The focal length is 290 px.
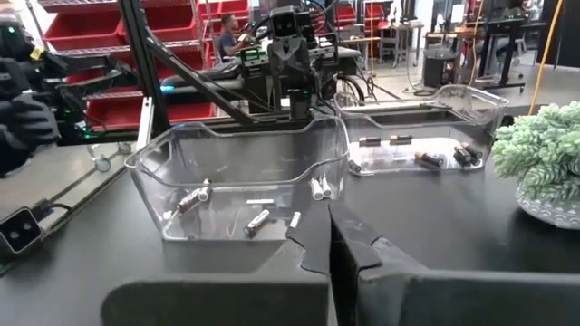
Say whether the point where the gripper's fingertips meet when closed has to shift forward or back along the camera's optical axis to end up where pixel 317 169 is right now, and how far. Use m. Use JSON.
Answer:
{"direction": "forward", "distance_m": 0.212}

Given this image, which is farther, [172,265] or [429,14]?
[429,14]

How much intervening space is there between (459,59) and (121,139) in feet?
15.992

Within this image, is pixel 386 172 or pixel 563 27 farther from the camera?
pixel 563 27

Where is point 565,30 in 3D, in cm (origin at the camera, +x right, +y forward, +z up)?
(375.6, 406.5, 191.6)

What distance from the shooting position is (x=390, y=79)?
183.13 inches

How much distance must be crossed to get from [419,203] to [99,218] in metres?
0.465

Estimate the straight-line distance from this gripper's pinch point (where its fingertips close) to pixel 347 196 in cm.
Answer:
33.4

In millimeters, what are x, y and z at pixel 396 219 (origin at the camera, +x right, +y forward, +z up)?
(129, 375, -66)

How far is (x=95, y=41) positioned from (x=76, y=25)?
26.9 cm

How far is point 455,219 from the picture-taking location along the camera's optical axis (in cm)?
36.9

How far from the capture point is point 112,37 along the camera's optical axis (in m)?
2.640

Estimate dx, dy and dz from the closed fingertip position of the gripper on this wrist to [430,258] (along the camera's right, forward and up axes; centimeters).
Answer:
(13.2, 19.8, -7.7)

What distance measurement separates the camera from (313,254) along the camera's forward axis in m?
0.067

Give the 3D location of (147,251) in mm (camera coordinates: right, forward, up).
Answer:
(-182, 361, -103)

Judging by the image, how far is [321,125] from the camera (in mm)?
455

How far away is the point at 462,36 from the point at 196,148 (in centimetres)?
497.7

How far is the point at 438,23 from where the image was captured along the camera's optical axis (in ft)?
14.413

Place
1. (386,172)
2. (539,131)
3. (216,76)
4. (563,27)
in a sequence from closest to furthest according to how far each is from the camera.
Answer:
1. (539,131)
2. (386,172)
3. (216,76)
4. (563,27)

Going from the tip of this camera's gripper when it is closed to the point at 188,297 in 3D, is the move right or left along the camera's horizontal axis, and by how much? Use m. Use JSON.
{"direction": "left", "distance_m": 0.023}

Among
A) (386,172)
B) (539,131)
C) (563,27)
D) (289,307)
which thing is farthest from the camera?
(563,27)

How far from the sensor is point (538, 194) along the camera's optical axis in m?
0.300

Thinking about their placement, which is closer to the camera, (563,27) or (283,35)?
(283,35)

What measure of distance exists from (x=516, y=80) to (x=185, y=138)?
18.286ft

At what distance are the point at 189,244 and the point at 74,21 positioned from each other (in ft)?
10.824

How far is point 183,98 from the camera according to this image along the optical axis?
3.844 ft

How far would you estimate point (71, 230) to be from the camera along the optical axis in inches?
16.25
